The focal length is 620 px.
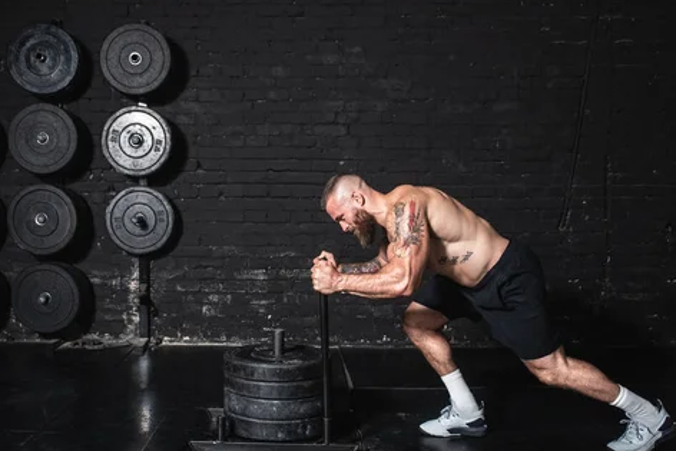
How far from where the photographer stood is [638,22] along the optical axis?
4.55 metres

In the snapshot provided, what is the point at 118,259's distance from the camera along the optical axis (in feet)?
14.8

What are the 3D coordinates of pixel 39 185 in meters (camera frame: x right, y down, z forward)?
(-2.05, -0.28, 4.17)

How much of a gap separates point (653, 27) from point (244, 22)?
9.58 feet

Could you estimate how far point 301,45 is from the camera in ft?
14.8

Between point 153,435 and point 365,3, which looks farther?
point 365,3

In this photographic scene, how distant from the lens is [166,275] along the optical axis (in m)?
4.50

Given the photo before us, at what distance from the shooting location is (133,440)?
2.67 meters

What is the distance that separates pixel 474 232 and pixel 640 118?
2.62m

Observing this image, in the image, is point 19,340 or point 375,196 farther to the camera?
point 19,340

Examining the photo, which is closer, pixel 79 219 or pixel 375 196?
pixel 375 196

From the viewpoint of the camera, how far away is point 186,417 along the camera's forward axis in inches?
117

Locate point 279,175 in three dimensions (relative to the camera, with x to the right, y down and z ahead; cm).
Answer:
(-43, -37, 452)

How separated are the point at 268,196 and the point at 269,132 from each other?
47cm

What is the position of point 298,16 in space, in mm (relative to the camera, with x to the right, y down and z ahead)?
(-286, -1502, 4490)

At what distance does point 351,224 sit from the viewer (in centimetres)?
259

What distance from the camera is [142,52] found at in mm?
4215

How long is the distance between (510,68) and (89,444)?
144 inches

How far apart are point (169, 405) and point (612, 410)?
7.45 feet

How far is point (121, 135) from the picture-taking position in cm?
421

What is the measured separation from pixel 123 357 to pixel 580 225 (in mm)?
3351
